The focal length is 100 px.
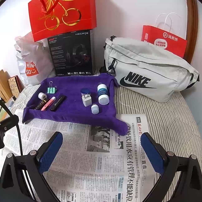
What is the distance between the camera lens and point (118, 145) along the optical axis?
229 mm

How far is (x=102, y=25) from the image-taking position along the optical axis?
0.366 meters

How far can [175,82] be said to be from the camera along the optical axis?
0.819ft

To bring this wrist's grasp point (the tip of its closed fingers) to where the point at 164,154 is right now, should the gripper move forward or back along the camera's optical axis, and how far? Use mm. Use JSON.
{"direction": "back", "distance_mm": 67}

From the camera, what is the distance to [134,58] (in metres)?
0.322

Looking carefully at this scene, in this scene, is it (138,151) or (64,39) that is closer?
(138,151)

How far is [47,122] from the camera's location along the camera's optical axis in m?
0.285

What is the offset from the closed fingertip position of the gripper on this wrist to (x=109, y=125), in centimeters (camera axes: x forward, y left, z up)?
(13.1, -2.0, -2.5)

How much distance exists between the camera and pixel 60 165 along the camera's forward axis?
0.620 ft

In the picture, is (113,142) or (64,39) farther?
(64,39)

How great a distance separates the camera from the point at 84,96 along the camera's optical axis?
12.37 inches

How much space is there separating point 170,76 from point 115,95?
0.224 meters

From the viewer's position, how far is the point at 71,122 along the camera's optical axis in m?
0.285

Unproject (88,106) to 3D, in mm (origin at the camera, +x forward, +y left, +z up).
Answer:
(325, 42, -19)

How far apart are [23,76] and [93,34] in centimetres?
44.4

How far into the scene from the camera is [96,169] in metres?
0.183

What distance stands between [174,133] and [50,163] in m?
0.344

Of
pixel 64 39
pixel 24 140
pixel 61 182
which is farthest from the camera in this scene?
pixel 64 39

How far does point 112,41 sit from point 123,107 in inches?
9.97

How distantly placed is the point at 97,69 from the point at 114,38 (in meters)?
0.228

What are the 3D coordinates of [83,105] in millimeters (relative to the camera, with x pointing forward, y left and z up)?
(330, 63, -14)

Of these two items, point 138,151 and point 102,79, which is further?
point 102,79

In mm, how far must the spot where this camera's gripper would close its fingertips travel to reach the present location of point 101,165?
129

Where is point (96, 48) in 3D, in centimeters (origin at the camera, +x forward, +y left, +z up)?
(45.9, 2.2, 28.1)

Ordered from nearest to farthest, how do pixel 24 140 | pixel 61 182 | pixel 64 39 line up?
pixel 61 182 < pixel 24 140 < pixel 64 39

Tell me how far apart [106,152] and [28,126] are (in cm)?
29.0

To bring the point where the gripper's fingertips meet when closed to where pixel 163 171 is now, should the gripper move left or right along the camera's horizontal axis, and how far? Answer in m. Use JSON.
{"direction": "right", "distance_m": 0.047}
